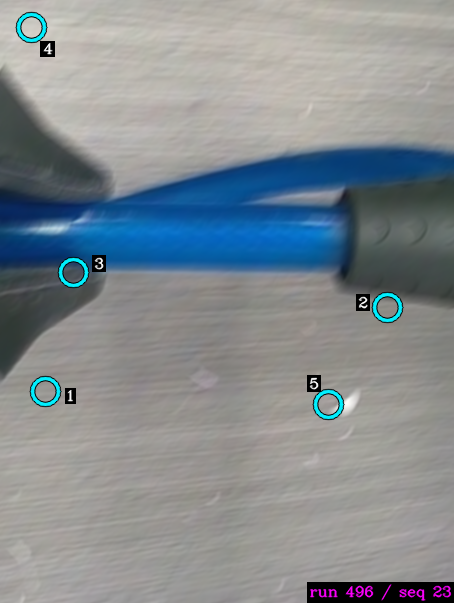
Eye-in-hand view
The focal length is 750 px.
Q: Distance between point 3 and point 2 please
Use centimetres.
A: 22.3 centimeters
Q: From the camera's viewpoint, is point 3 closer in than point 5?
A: Yes
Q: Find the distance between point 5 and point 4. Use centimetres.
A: 19.1 centimeters
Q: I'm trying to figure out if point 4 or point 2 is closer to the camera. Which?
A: Point 4
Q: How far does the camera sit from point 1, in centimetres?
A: 28.0 centimeters
